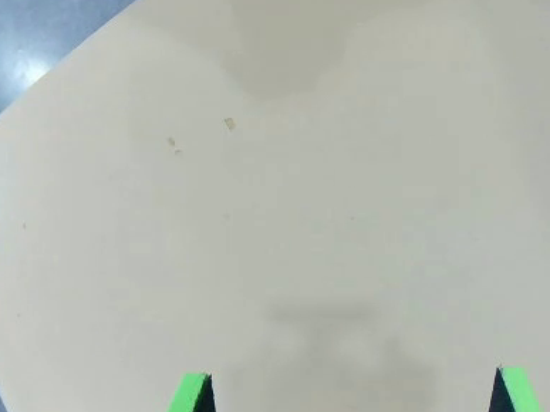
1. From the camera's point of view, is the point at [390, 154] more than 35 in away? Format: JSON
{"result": false}
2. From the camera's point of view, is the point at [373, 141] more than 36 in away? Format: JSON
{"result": false}
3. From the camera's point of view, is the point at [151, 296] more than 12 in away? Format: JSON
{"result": true}
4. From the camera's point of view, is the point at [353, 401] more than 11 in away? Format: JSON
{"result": true}
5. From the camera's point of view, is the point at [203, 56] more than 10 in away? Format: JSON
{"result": true}
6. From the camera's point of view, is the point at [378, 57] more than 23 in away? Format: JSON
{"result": false}
